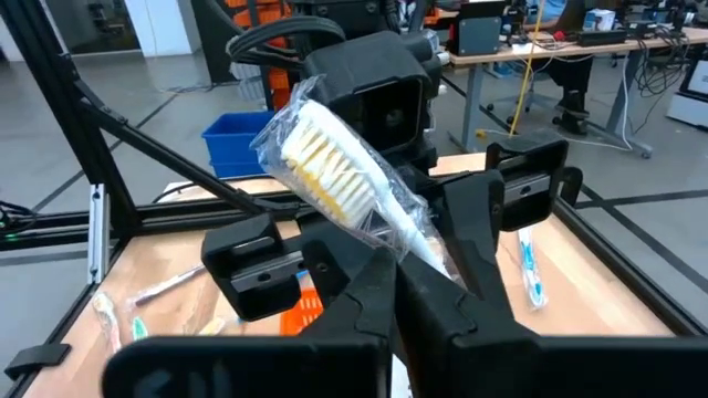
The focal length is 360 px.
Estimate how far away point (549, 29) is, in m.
2.321
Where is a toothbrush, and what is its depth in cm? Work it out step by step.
Pixel: (328, 159)
Opposite edges: (337, 221), (388, 180)
Span in the image = √((388 − 337)² + (221 − 180)²) = 65 px
Actual span ≈ 1.9 cm
Distance from the camera = focal length × actual span ÷ span in the image = 360 × 1.9 ÷ 65 = 10.5 cm
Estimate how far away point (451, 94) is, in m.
3.749
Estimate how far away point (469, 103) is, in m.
2.529
